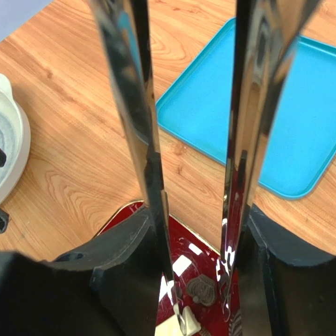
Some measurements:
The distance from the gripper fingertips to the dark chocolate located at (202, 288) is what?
Roughly 0.125 m.
